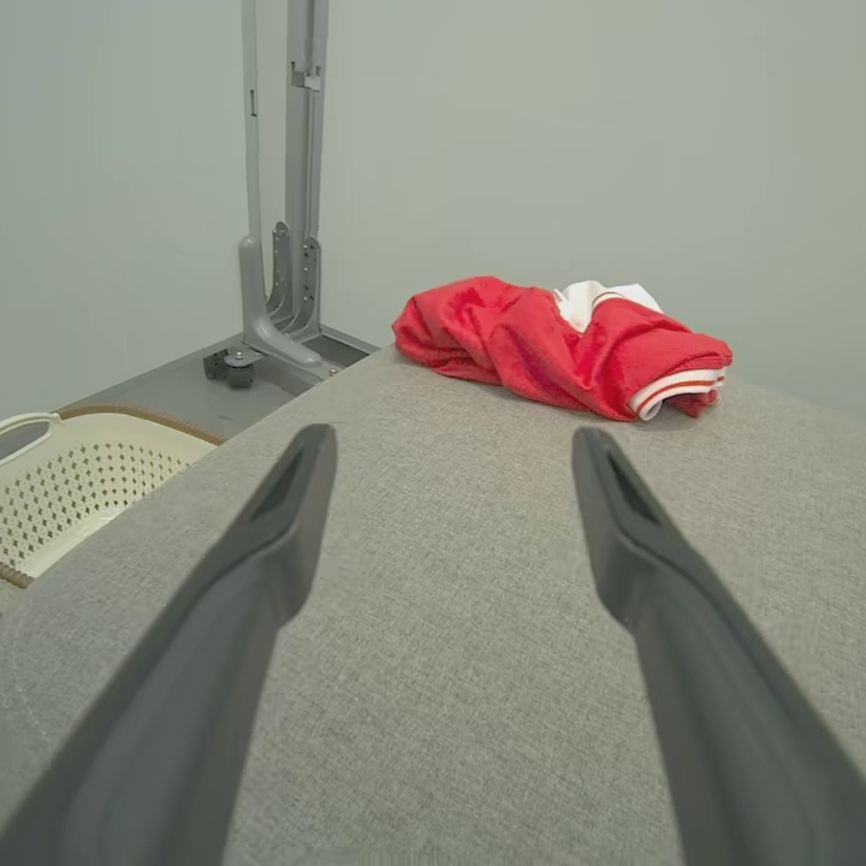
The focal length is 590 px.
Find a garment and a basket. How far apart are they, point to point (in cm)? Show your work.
Garment: at (562, 349), depth ≈ 39.2 cm
Basket: at (64, 481), depth ≈ 69.1 cm
Difference across the image ≈ 54.2 cm
Depth difference = 69.1 - 39.2 = 29.9 cm
Distance = √(difference across the image² + depth difference²) = √(54.2² + 29.9²) = 61.9 cm
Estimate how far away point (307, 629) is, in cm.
24.1
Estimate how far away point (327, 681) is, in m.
0.23
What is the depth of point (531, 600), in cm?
26.0
